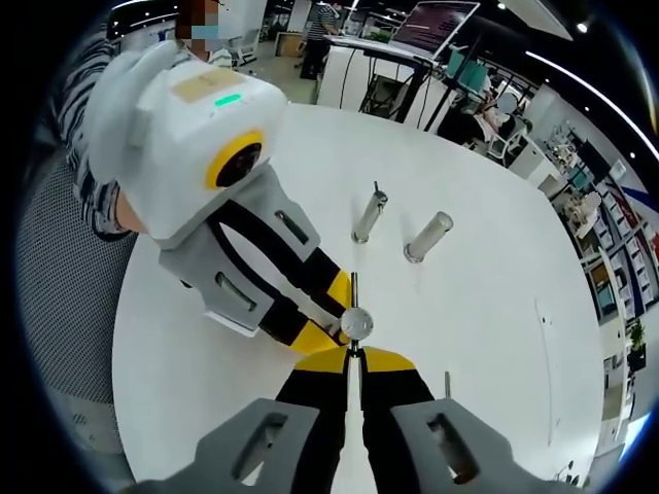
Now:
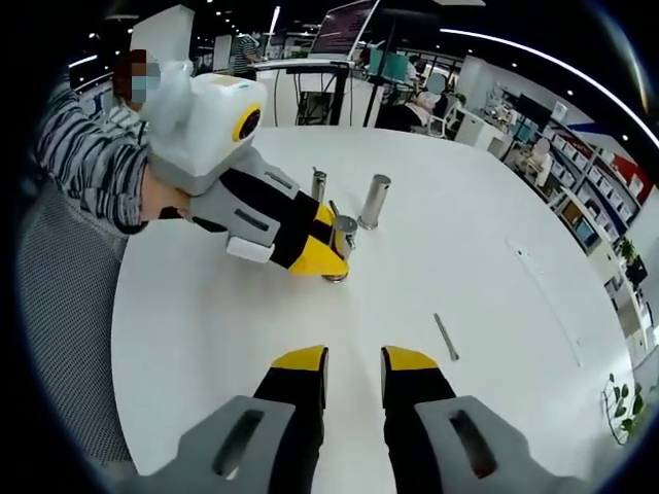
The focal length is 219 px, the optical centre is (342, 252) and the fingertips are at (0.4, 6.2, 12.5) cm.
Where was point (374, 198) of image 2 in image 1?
[429, 234]
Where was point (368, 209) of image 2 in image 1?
[419, 241]
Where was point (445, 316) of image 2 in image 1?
[454, 375]
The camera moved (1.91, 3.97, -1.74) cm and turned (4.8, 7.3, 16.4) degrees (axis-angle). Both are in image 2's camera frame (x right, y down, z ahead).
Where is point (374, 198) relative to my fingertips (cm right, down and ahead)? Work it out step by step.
Match in image 1: (429, 234)
Lens distortion: small
Without the rotation = (429, 234) rotated by (-4.8, -7.3, -16.4) degrees = (392, 234)
Shift in y = 234 - 198 = 36 px
Pixels from centre = 234 - 252 = -18 px
Depth = (focal length * move down - pixels from centre * move ahead) / shift = (219 * 3.97 - (-18) * (-1.74)) / 36 = (869.43 - 31.32) / 36 = 838.11 / 36 = 23.3 cm
Right of the camera = (x - centre x) * depth / focal length = (374 - 342) * 23.3 / 219 = 3.4 cm
Down from the camera = (y - centre y) * depth / focal length = (198 - 252) * 23.3 / 219 = -5.7 cm
Offset = (right, down, depth) - fingertips = (3.4, -5.7, 23.3) - (0.4, 6.2, 12.5) = (3.0, -11.9, 10.8) cm
Between the fingers? no
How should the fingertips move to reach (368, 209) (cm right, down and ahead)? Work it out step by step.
Match in image 1: (419, 241)
Lens distortion: small
Without the rotation = (419, 241) rotated by (-4.8, -7.3, -16.4) degrees = (386, 243)
Shift in y = 243 - 209 = 34 px
Pixels from centre = 243 - 252 = -9 px
Depth = (focal length * move down - pixels from centre * move ahead) / shift = (219 * 3.97 - (-9) * (-1.74)) / 34 = (869.43 - 15.66) / 34 = 853.77 / 34 = 25.1 cm
Right of the camera = (x - centre x) * depth / focal length = (368 - 342) * 25.1 / 219 = 3.0 cm
Down from the camera = (y - centre y) * depth / focal length = (209 - 252) * 25.1 / 219 = -4.9 cm
Offset = (right, down, depth) - fingertips = (3.0, -4.9, 25.1) - (0.4, 6.2, 12.5) = (2.6, -11.1, 12.6) cm
Between the fingers? no
